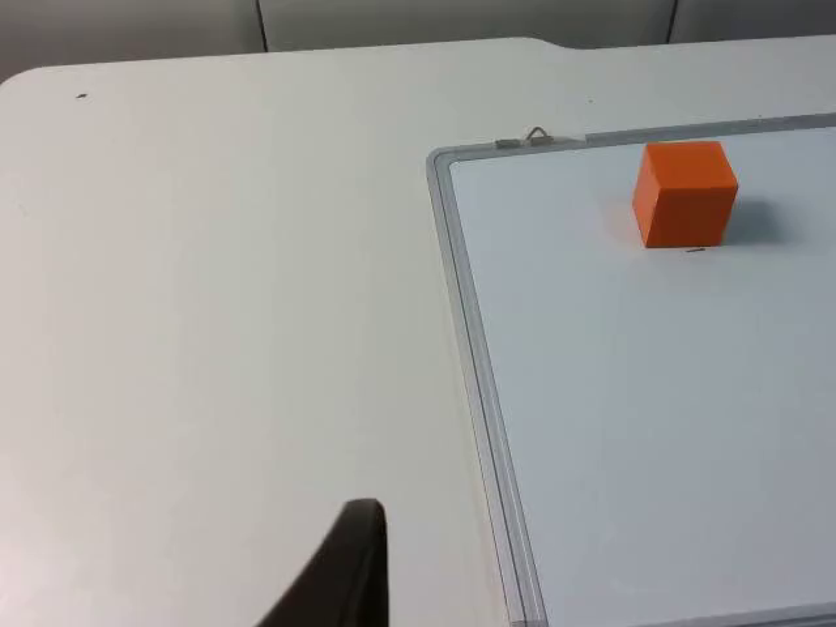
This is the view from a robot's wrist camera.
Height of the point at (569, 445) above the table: 0.0 centimeters.
